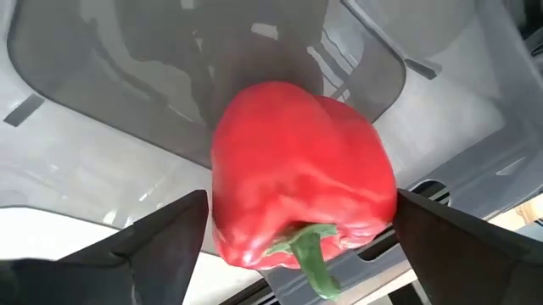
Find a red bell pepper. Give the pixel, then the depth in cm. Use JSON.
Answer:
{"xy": [302, 173], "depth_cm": 9.0}

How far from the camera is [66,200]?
18.0 cm

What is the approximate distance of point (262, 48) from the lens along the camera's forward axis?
5.53 inches

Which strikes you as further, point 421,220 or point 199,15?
point 199,15

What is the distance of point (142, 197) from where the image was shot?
0.624 feet

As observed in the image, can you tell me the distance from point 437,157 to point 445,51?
87 millimetres

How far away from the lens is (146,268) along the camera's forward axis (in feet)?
0.20

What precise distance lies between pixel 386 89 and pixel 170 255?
0.15 metres

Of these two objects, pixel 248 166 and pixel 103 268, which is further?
pixel 248 166

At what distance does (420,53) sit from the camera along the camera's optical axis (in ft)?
0.52

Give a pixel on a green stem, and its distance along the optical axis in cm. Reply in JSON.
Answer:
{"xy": [310, 259], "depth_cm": 9.5}

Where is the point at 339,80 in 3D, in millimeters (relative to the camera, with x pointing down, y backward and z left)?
(-43, -159, -39)

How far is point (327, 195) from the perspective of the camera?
91 millimetres

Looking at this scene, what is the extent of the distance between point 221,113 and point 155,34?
0.05 m

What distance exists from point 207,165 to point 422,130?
0.492ft

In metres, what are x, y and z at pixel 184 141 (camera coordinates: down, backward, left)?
(-0.008, -0.167, 0.054)

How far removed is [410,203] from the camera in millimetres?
94

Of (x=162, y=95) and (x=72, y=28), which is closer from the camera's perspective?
(x=72, y=28)

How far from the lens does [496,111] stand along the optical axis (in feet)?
0.63
